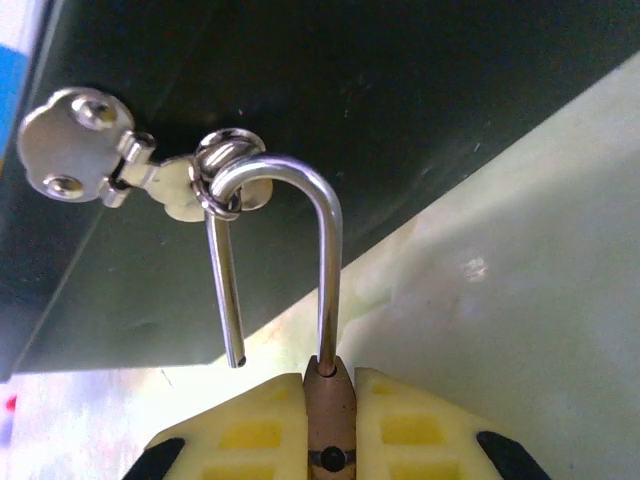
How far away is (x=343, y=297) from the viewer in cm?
12.0

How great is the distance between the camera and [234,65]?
5.5 centimetres

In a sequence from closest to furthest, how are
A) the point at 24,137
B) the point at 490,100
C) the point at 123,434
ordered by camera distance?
the point at 24,137, the point at 490,100, the point at 123,434

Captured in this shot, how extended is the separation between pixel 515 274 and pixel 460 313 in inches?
0.61

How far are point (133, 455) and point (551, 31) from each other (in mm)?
265

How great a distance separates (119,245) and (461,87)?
0.249ft

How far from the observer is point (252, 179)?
0.064 meters

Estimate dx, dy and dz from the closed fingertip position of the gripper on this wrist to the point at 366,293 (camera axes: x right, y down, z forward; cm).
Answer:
(1.1, -2.1, 2.1)

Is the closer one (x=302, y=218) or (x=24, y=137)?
(x=24, y=137)

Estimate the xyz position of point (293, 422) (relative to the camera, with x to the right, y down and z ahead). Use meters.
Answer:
(-0.005, 0.032, 0.069)

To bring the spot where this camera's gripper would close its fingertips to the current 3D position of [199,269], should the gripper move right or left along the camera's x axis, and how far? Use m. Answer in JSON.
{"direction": "left", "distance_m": 0.034}

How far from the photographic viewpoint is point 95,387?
0.293m

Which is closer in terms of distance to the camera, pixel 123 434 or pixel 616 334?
pixel 616 334

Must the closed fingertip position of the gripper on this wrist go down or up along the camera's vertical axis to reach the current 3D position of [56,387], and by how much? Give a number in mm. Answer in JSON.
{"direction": "down", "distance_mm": 112}

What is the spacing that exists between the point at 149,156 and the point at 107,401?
26.8 centimetres

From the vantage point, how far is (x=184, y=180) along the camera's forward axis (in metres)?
0.066

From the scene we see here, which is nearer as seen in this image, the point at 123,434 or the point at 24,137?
the point at 24,137

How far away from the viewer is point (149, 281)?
0.100 metres

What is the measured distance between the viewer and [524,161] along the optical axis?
0.086m

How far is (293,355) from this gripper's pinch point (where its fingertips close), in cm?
4.2

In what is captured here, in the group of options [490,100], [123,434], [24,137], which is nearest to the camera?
[24,137]

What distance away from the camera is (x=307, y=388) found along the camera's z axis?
8.3 cm

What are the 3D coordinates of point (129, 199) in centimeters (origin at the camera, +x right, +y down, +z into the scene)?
(-3.6, -0.8, 7.2)

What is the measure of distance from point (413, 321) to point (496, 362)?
0.023 metres

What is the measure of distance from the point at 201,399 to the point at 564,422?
0.480 ft

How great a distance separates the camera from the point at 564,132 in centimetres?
8.1

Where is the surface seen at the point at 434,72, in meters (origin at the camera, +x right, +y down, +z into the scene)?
(0.019, -0.029, 0.066)
